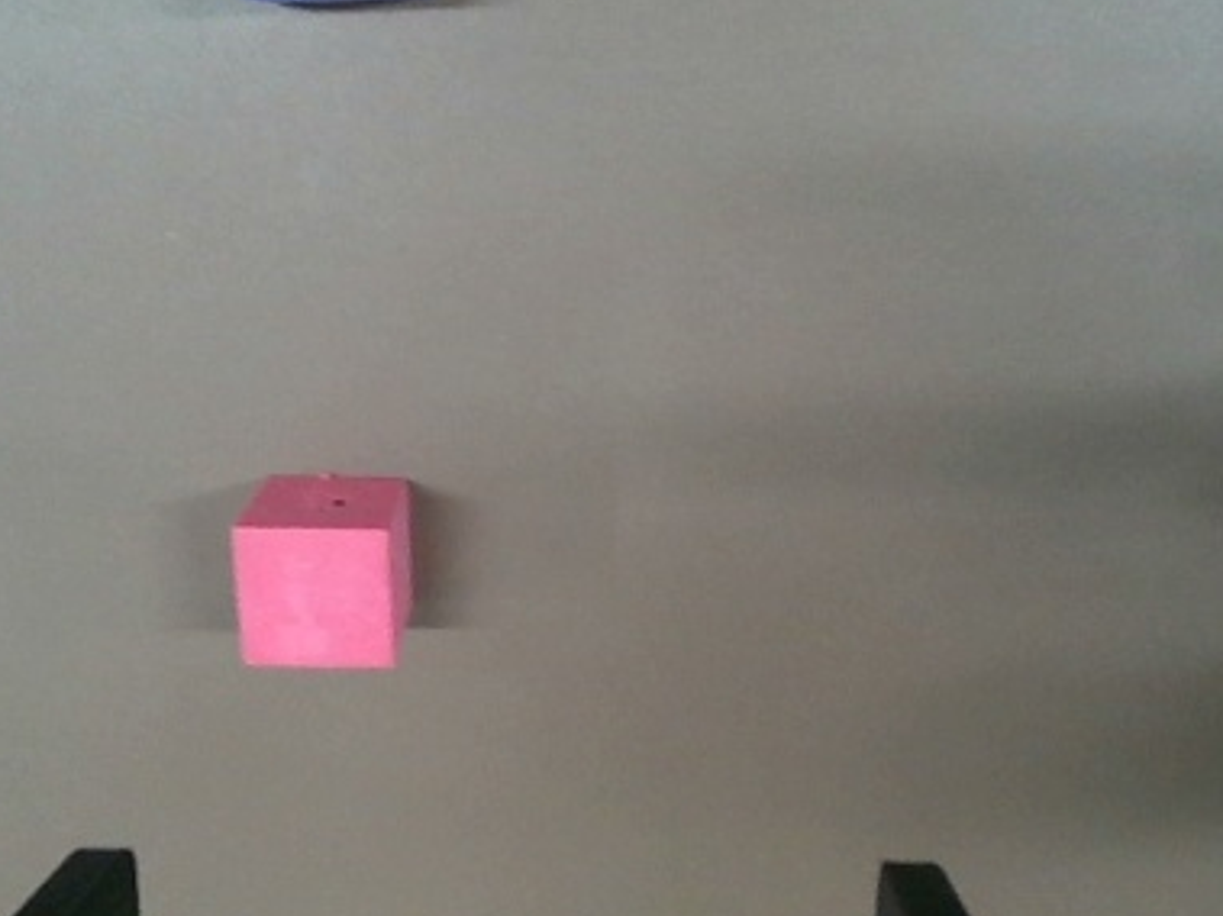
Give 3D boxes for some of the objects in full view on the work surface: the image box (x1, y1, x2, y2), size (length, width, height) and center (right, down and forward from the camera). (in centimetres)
1. pink cube: [232, 474, 413, 668]; [6.7, 6.5, 5.8]; [-11.2, 4.2, 50.8] cm

